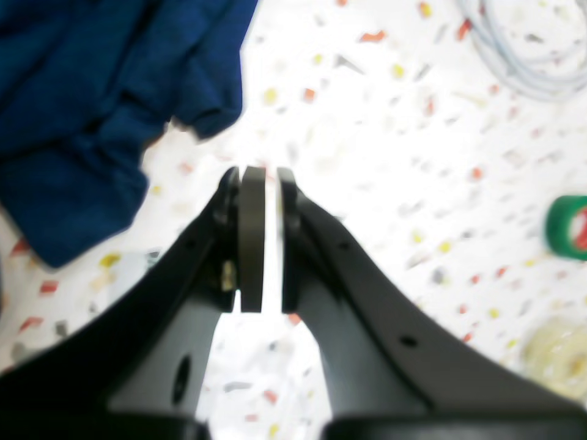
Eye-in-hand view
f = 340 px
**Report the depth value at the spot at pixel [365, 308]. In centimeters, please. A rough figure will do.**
The camera is 6 cm from the spot at pixel [365, 308].

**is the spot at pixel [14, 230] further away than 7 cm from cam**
yes

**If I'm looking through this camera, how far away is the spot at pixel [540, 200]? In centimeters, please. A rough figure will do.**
28 cm, roughly.

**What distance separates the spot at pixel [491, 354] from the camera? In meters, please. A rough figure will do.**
The spot at pixel [491, 354] sits about 0.28 m away.

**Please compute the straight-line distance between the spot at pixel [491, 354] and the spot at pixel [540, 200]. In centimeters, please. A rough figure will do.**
I get 13 cm.

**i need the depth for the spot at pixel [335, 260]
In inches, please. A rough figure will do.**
Maybe 3 in.

